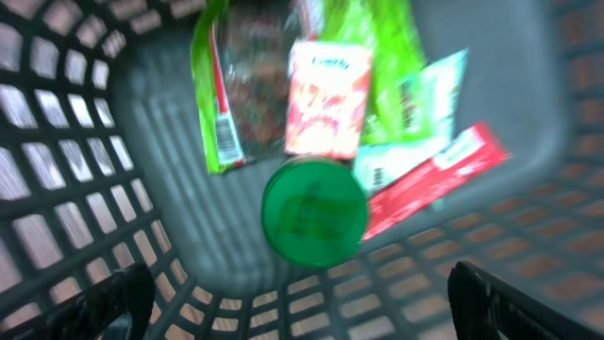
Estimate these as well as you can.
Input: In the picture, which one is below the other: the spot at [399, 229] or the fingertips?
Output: the fingertips
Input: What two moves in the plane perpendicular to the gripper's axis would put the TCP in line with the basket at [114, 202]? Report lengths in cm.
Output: 12.6 centimeters left, 3.7 centimeters down
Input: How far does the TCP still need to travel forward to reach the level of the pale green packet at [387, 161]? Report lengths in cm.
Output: about 14.8 centimeters
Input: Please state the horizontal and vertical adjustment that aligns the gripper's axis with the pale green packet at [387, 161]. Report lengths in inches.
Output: 2.6 inches right, 1.0 inches down
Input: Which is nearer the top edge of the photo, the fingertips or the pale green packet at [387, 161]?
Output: the pale green packet at [387, 161]
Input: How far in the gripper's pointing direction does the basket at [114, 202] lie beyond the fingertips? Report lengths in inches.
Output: about 4.1 inches
